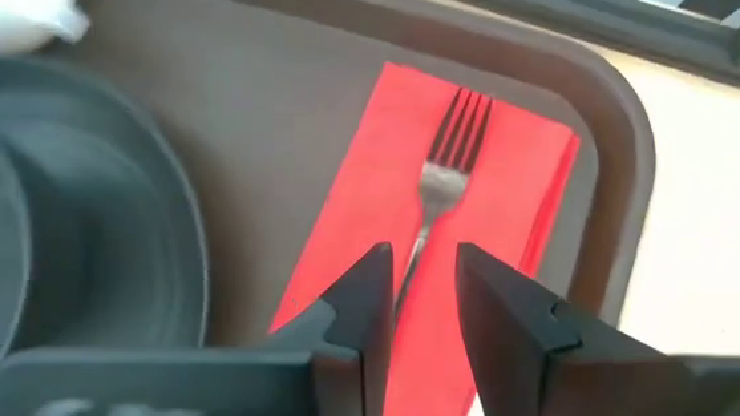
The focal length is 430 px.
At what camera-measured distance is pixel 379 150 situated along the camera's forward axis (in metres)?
0.244

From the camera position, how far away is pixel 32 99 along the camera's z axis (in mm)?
237

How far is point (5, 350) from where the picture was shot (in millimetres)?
169

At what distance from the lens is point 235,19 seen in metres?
0.265

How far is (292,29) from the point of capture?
0.262 metres

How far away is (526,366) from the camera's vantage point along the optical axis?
0.217 feet

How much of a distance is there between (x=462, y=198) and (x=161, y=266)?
0.558ft

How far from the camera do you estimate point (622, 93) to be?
0.762 feet

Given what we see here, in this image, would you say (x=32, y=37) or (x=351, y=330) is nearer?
(x=351, y=330)

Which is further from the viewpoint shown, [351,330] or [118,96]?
[118,96]

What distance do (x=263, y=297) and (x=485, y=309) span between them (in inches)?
7.20

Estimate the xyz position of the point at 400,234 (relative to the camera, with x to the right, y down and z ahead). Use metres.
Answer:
(0.017, 0.015, 0.237)

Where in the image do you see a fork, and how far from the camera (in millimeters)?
(440, 189), 238 millimeters

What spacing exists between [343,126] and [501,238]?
0.110 metres

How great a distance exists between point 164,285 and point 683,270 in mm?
286

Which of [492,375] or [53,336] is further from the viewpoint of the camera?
[53,336]

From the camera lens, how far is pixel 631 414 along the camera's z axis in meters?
0.043

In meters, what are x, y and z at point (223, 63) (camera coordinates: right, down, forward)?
(-0.089, -0.089, 0.262)
